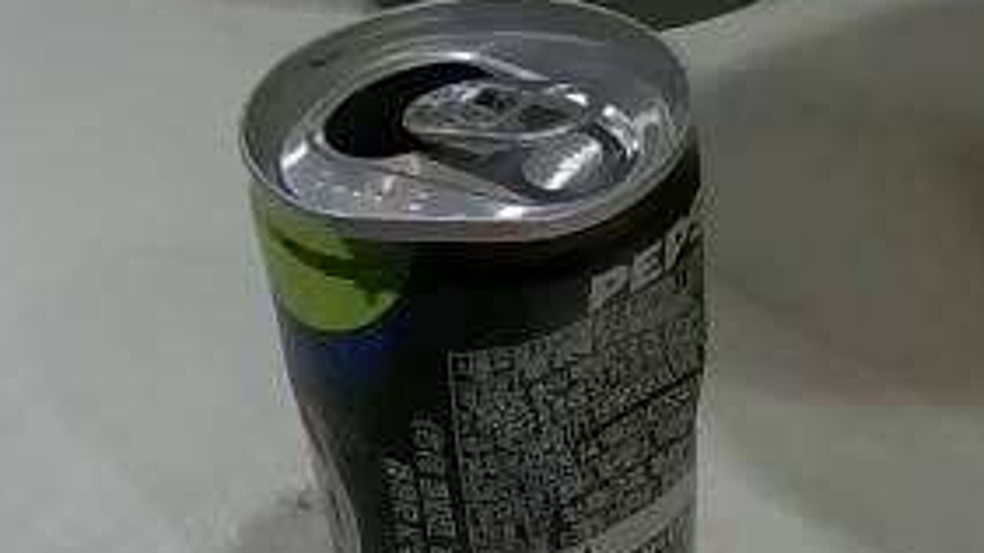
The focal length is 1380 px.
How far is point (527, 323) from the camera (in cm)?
14.4
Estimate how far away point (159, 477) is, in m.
0.258
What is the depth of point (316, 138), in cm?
15.4
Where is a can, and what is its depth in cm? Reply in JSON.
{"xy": [488, 281], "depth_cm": 14.1}
